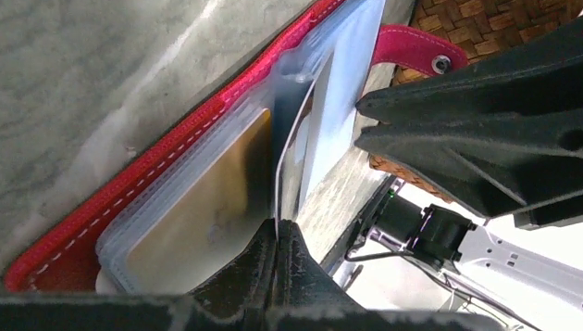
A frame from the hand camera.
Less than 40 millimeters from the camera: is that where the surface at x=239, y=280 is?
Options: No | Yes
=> No
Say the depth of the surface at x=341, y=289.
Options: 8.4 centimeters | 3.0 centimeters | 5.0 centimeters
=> 8.4 centimeters
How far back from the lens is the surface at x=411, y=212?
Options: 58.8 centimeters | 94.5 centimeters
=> 58.8 centimeters
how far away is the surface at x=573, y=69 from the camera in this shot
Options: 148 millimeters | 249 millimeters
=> 148 millimeters
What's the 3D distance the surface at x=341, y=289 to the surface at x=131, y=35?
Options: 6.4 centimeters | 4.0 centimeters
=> 6.4 centimeters
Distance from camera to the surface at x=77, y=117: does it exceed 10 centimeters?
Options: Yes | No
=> No
